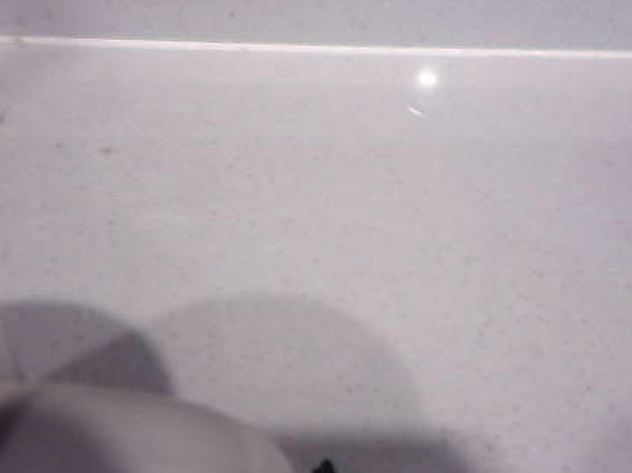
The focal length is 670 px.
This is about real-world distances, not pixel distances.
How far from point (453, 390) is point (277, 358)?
0.050 metres

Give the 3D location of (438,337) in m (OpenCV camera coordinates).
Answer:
(0.036, 0.030, 0.198)

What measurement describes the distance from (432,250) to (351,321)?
0.144 ft

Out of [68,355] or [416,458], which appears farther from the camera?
[68,355]

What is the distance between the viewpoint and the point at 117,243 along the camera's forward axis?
8.78 inches

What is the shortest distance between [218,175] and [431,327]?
0.333 ft

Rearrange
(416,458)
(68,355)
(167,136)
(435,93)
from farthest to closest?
(435,93) → (167,136) → (68,355) → (416,458)

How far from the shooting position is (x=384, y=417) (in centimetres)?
17.7

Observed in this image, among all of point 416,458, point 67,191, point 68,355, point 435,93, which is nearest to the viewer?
point 416,458

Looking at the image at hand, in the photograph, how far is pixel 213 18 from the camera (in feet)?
1.039

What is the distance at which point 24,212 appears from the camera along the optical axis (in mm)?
232

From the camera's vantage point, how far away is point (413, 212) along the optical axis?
241 mm

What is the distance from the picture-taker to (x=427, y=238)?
0.757ft

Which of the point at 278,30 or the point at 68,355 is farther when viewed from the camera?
the point at 278,30

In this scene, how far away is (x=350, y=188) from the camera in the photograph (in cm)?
25.0

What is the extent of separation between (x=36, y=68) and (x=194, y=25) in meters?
0.072

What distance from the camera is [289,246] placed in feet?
0.739

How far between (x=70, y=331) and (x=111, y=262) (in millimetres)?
29

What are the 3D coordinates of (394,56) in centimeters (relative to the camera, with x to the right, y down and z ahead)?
(3.9, -8.9, 32.9)

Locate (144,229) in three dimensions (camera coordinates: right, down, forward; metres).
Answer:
(-0.057, -0.002, 0.229)

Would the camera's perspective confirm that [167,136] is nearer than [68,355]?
No

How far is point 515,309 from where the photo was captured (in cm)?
20.8

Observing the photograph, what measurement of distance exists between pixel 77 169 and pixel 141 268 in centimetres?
6.0
